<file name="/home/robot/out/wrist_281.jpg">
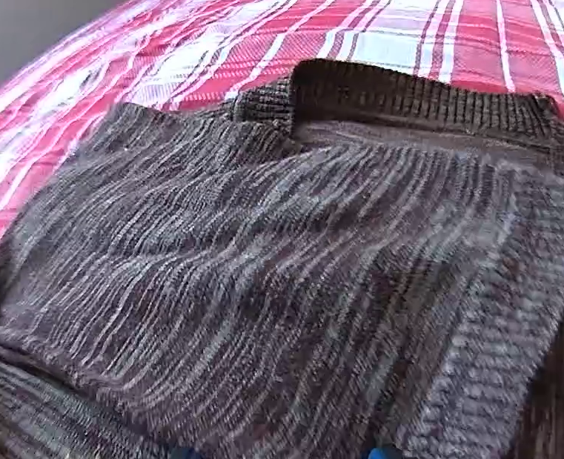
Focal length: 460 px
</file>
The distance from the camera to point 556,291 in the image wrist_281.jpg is 11.9 cm.
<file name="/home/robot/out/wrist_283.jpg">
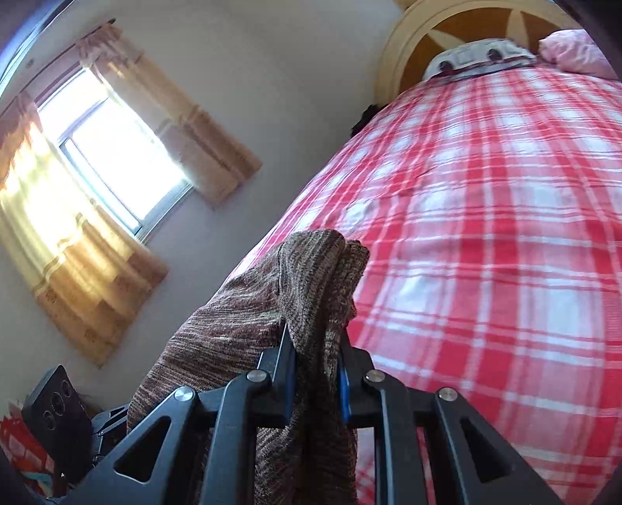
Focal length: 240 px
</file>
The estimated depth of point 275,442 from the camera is 7.7 cm.
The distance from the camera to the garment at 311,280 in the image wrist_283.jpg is 11.6 cm.
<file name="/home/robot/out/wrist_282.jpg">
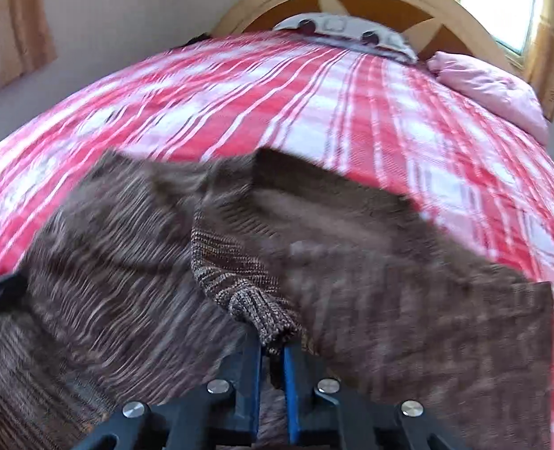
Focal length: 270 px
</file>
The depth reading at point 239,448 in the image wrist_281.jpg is 11.1 cm.
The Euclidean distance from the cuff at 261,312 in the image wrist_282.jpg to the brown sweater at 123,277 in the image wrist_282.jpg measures 9.2 cm.
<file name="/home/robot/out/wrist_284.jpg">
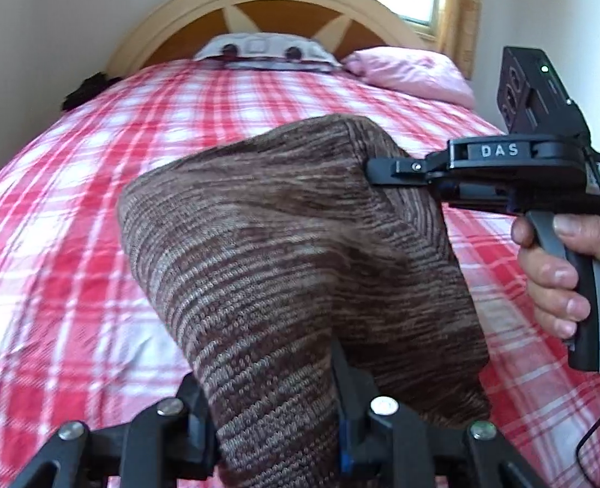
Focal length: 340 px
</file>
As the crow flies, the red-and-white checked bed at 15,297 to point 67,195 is 19.8 cm.
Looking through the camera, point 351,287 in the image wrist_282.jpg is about 15.3 cm away.
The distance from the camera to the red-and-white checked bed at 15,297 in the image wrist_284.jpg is 22.9 cm.
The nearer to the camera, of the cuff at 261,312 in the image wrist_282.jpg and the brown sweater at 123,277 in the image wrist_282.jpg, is the cuff.
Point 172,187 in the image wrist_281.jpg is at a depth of 20.2 cm.
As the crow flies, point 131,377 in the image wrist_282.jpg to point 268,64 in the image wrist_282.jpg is 70.3 cm.
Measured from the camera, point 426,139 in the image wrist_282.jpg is 35.1 cm away.
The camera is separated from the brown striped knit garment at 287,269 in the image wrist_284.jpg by 10.4 cm.
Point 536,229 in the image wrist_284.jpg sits 17.1 cm from the camera.
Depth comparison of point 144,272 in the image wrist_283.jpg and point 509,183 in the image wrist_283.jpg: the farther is point 144,272 in the image wrist_283.jpg.
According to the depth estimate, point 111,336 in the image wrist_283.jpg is 94.2 cm from the camera.
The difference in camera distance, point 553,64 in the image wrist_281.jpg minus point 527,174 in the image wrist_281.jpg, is 10.3 cm.
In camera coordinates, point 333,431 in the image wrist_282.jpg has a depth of 5.5 cm.
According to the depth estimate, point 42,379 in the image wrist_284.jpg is 17.8 cm from the camera.
